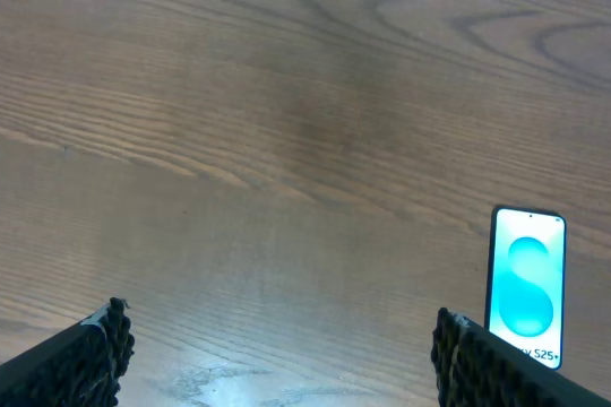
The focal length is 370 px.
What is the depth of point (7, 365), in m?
0.07
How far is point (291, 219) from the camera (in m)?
0.40
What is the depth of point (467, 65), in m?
0.43
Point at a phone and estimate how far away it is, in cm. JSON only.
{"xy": [526, 256], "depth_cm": 38.1}
